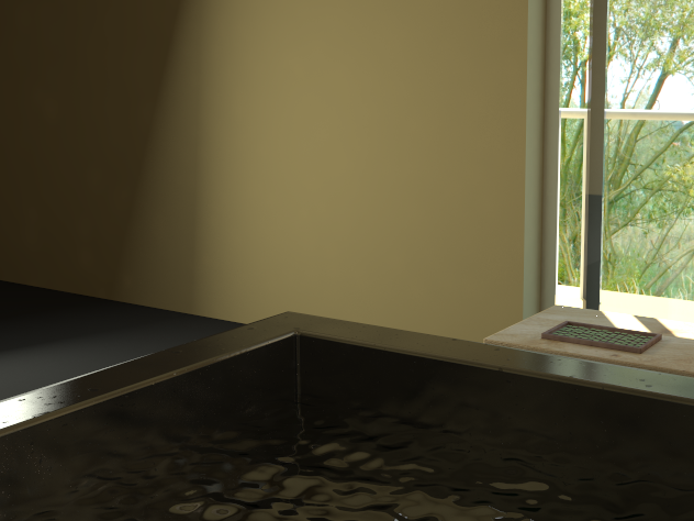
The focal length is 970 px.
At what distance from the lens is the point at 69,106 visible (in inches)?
203

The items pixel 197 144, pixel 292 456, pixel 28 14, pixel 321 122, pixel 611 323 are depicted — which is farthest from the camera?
pixel 28 14

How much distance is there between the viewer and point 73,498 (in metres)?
1.21

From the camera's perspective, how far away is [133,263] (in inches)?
198

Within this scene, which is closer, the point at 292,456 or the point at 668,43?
the point at 292,456

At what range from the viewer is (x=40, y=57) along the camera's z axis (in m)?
5.23

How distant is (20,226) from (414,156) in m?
2.64

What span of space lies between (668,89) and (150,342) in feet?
7.92

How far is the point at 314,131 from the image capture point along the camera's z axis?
4.23 meters

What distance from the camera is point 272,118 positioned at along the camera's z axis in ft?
14.3

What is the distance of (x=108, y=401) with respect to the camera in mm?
1236

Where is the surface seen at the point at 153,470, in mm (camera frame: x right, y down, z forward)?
(-251, 272, 1299)

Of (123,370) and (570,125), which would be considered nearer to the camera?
(123,370)

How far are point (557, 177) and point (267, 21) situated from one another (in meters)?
1.48

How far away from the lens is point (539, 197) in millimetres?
3800

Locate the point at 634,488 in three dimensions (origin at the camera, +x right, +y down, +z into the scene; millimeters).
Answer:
(354, 280, 1203)

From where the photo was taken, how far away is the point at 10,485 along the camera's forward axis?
1.13 metres

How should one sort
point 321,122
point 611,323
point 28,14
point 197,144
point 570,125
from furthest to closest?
point 28,14 > point 197,144 > point 321,122 > point 570,125 > point 611,323

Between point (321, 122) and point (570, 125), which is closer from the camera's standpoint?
point (570, 125)

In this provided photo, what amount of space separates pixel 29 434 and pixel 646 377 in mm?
766

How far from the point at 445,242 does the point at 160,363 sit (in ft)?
8.71

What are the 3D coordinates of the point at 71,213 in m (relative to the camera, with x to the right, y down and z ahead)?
(-1.46, -0.25, 5.26)

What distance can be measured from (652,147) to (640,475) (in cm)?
252
